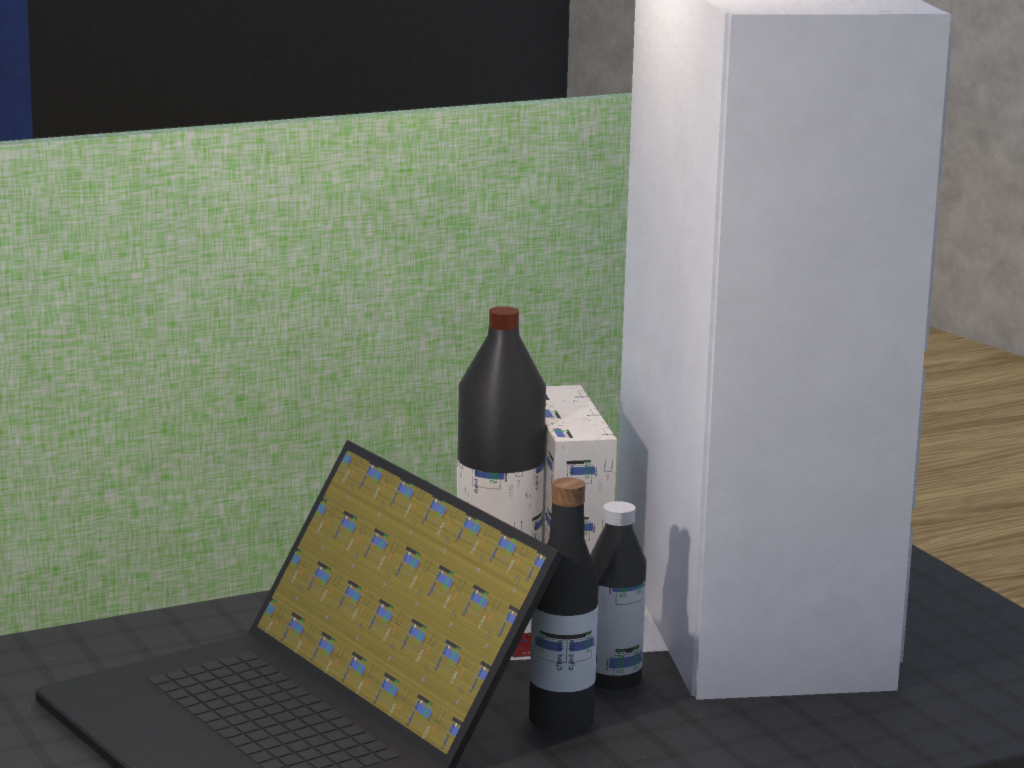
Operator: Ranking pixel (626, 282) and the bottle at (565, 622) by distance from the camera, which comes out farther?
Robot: Pixel (626, 282).
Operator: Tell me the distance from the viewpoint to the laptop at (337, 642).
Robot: 223 cm.
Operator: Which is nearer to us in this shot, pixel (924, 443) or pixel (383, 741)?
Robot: Pixel (383, 741).
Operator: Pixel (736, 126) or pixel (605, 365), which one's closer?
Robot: Pixel (736, 126).
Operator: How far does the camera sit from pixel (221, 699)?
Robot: 219 cm.
